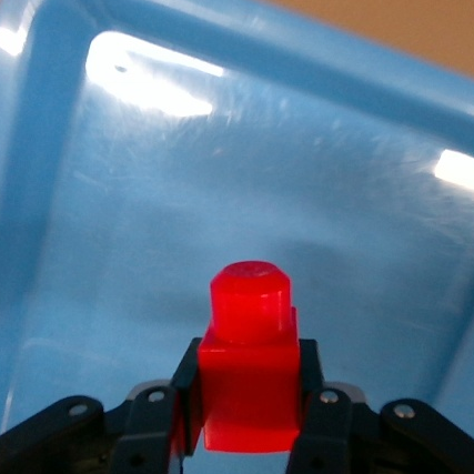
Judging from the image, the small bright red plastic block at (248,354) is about 6 centimetres long.
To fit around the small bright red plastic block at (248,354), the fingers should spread 3 centimetres.
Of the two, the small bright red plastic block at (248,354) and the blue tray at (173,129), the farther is the blue tray.
